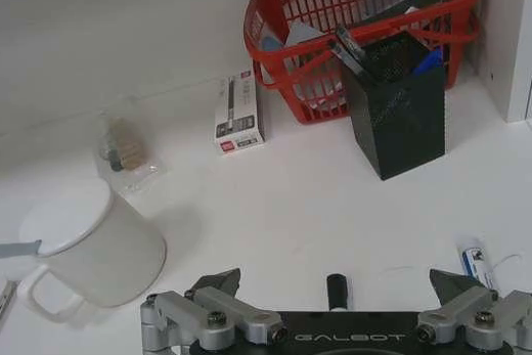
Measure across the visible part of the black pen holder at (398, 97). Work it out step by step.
Physical size ~ 12.9 cm
Edges: (379, 40), (421, 165)
Size in pixels = sqrt((421 - 379)**2 + (165 - 40)**2) = 132 px
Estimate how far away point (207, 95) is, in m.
0.597
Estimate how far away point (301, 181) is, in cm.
43.3
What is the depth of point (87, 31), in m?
0.553
